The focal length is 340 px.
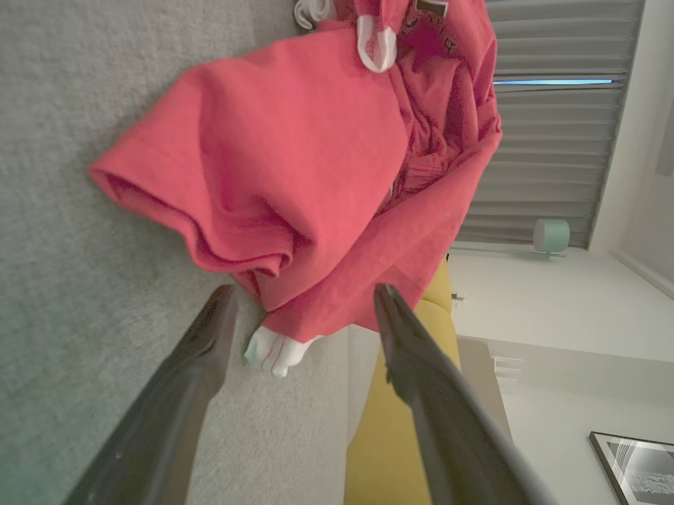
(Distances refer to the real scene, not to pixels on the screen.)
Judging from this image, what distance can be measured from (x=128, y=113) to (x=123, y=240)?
0.124ft

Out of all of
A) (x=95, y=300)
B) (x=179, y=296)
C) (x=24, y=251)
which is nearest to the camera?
(x=24, y=251)

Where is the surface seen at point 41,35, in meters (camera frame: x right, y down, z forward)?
(-0.067, -0.050, 0.071)

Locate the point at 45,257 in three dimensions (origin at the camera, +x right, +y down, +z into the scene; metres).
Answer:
(-0.071, 0.001, 0.076)

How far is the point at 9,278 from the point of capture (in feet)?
0.219

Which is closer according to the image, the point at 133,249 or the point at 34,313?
the point at 34,313

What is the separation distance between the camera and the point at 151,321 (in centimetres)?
11.3

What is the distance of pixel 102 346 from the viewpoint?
0.308 ft

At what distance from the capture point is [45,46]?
0.073 meters

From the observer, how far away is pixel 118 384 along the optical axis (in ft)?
0.328

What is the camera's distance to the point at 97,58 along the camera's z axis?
8.6cm

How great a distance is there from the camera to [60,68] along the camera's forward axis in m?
0.077

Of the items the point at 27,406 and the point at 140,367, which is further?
the point at 140,367

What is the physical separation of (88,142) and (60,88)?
13 millimetres

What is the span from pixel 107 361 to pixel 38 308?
0.030 m

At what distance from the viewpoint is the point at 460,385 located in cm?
7.4

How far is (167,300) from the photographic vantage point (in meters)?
0.119

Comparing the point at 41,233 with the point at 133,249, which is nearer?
the point at 41,233

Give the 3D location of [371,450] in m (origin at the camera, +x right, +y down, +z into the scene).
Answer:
(0.089, 0.507, 0.860)

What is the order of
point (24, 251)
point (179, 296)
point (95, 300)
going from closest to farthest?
point (24, 251) < point (95, 300) < point (179, 296)

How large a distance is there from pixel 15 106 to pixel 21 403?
68 mm

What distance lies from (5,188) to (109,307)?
0.140 ft
